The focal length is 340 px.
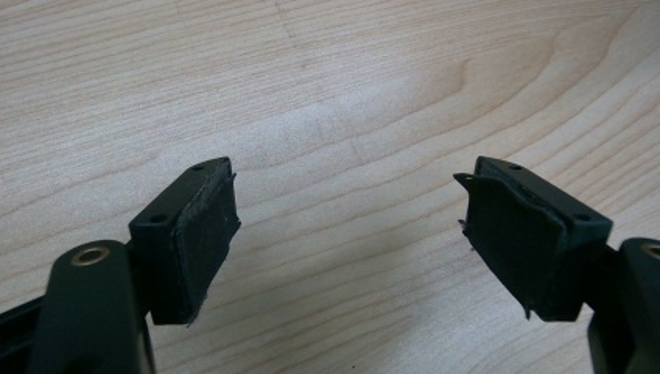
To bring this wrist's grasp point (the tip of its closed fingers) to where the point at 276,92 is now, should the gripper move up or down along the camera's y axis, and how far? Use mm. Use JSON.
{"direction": "up", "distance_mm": 33}

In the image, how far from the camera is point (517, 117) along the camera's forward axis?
0.481ft

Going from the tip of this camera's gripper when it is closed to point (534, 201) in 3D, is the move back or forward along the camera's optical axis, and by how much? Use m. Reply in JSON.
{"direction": "back", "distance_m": 0.032}

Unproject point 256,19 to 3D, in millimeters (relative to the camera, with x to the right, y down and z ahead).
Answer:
(-32, -72, 145)

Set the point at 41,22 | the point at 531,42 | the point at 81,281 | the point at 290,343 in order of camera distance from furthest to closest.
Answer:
the point at 531,42, the point at 41,22, the point at 290,343, the point at 81,281

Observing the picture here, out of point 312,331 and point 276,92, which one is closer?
point 312,331

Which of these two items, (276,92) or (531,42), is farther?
(531,42)

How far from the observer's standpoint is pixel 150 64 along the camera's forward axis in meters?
0.132

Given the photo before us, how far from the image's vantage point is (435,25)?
157 millimetres

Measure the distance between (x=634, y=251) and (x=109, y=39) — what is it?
177 mm

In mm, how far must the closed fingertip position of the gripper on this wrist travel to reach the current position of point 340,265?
33

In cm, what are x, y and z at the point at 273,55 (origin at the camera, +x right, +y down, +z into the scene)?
(-2.4, -5.5, 14.0)

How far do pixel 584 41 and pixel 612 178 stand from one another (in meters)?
0.072

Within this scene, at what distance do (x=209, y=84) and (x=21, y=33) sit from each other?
74mm

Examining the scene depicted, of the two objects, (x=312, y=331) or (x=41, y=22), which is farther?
(x=41, y=22)

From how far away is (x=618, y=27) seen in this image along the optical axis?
17.2 centimetres

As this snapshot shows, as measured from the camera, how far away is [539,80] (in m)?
0.155

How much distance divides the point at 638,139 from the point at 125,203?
214 mm

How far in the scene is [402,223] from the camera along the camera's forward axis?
12.5 centimetres

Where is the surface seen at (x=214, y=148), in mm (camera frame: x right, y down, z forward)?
(-43, -14, 125)

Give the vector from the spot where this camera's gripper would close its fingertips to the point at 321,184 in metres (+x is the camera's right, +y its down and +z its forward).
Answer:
(-0.008, 0.004, 0.018)

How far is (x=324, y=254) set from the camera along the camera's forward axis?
11.8cm

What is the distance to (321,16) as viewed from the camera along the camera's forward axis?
0.492ft

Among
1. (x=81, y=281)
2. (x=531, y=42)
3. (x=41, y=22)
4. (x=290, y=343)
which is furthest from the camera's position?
(x=531, y=42)

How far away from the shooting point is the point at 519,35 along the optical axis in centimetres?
16.2

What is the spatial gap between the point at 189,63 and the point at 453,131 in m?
0.111

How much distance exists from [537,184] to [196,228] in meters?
0.081
